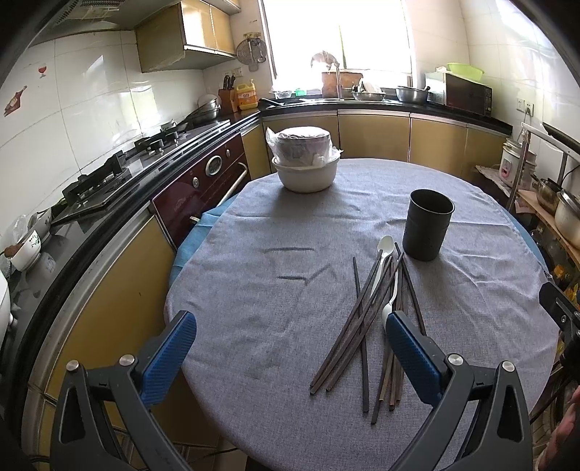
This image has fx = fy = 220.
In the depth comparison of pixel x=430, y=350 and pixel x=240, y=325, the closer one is pixel x=430, y=350.
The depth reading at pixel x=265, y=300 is 328 mm.
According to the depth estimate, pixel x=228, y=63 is 1238 mm from the camera.
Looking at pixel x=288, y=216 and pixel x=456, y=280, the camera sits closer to pixel x=456, y=280.
